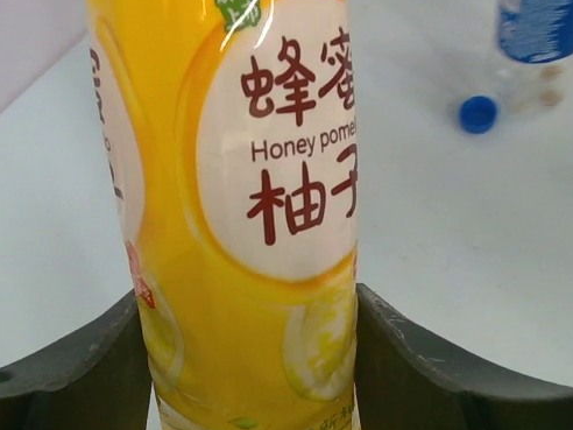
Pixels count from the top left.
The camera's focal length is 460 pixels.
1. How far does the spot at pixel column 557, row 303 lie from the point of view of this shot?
The spot at pixel column 557, row 303 sits about 0.329 metres away.
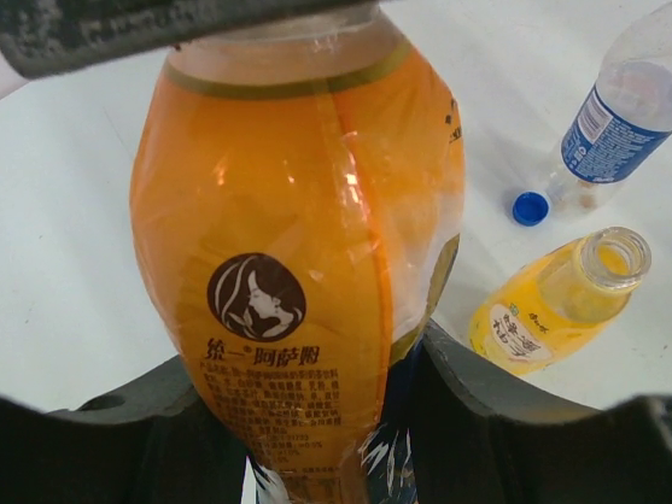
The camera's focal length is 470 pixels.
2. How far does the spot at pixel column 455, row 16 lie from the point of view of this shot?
The spot at pixel column 455, row 16 sits about 0.539 metres away.
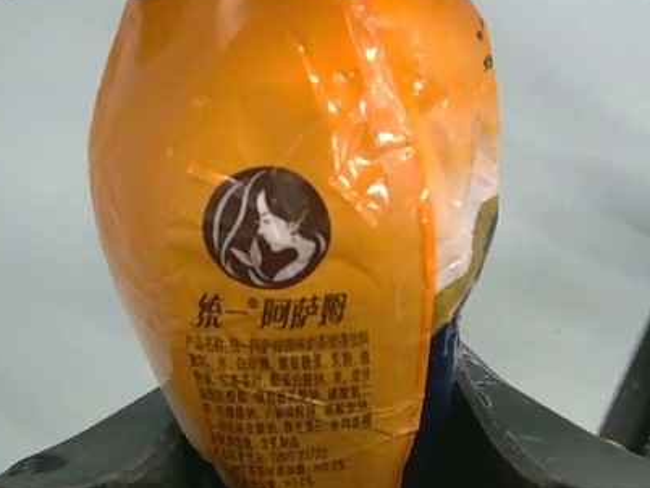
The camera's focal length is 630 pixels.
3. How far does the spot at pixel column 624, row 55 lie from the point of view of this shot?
The spot at pixel column 624, row 55 sits about 0.595 metres away.
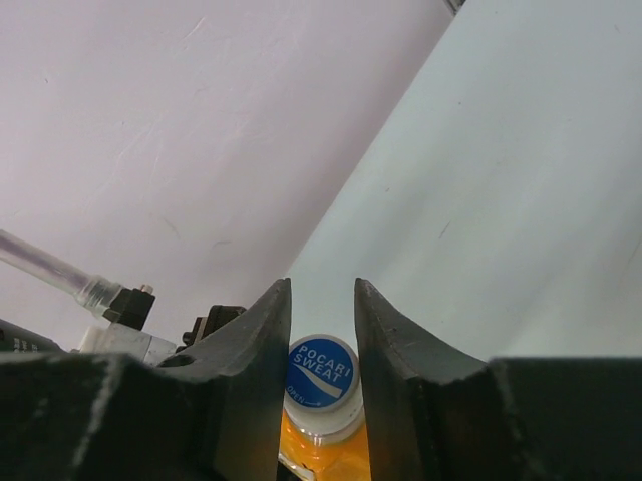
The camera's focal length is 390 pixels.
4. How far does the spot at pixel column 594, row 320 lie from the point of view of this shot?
The spot at pixel column 594, row 320 sits about 0.369 metres away.
